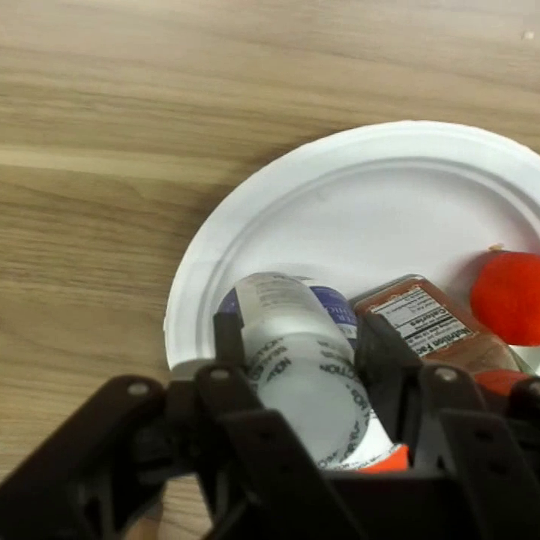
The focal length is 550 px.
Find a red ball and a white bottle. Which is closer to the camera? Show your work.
Red ball: at (521, 298), depth ~ 25.0 cm
White bottle: at (307, 393), depth ~ 15.5 cm
Compare the depths: 15.5 < 25.0
Closer: white bottle
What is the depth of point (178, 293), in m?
0.276
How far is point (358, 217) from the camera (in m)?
0.275
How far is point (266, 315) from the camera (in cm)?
18.1
